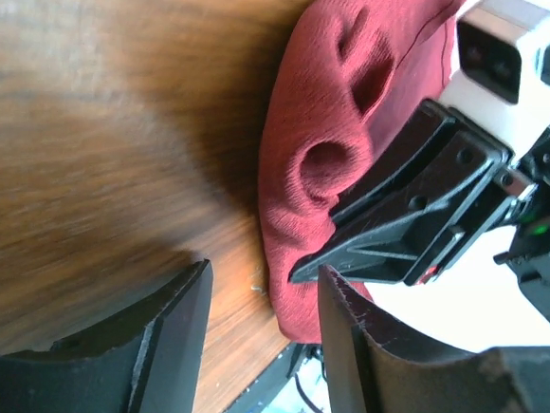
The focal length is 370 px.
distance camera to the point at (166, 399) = 8.9 cm.
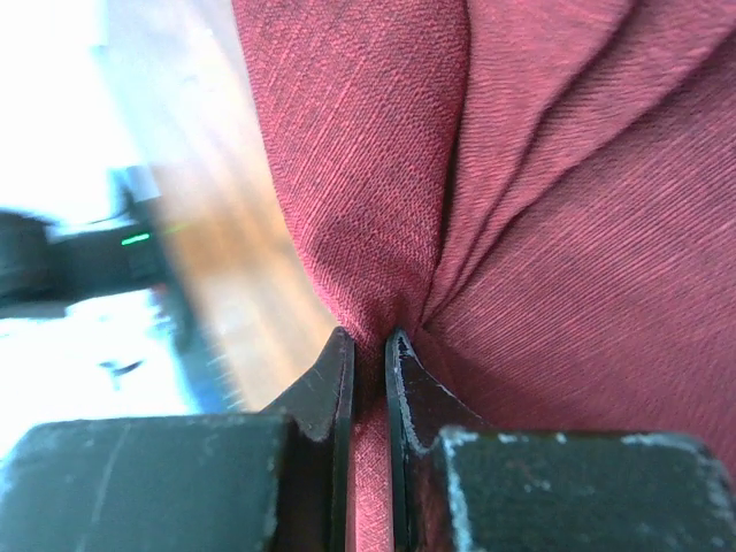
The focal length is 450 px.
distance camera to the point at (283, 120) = 13.2 cm.
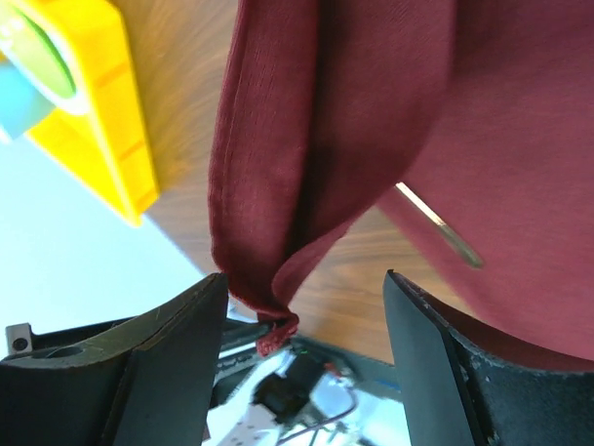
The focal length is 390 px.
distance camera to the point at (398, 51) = 15.7 cm.
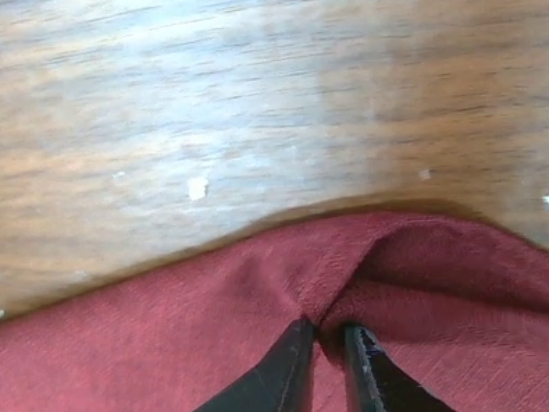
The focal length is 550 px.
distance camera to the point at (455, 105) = 11.3 cm.
